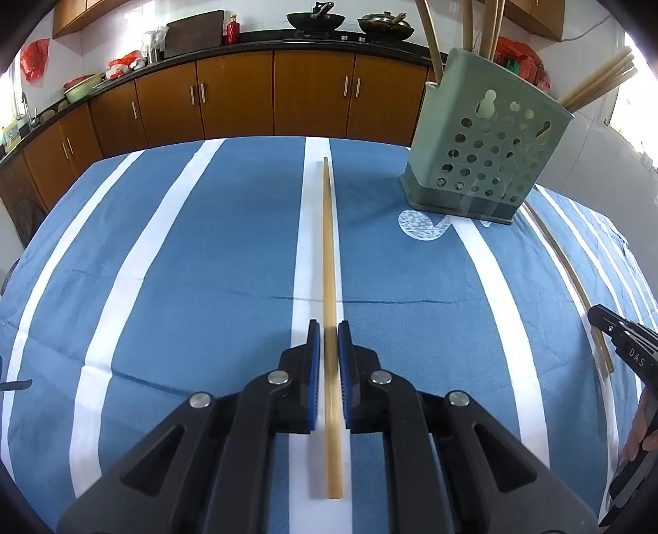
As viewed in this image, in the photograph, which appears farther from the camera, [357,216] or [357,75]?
[357,75]

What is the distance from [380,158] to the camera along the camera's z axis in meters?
0.264

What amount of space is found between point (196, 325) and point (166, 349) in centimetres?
2.3

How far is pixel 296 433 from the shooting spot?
63mm

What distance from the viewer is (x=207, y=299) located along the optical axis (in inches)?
5.33

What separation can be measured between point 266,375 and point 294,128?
1.327 metres

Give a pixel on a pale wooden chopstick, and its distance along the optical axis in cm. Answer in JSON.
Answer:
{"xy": [329, 247], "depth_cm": 17.0}

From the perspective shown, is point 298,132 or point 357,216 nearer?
point 357,216

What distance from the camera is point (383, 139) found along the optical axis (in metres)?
1.237

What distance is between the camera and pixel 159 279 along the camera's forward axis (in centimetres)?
14.0

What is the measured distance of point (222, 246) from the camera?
0.532 feet

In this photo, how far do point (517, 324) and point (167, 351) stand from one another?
8.87 inches

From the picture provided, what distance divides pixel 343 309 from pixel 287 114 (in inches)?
49.34

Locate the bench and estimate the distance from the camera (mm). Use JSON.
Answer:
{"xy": [185, 254], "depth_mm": 154}

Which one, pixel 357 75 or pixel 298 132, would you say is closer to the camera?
pixel 357 75

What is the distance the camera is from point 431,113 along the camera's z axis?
16.0 cm

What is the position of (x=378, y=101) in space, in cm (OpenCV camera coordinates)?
(25.3, -84.5, 105.9)

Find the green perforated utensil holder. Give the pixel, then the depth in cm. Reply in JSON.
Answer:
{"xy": [486, 151], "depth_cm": 15.9}

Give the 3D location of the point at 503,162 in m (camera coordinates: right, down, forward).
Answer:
(0.149, -0.091, 0.164)

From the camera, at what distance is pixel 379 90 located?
3.326ft
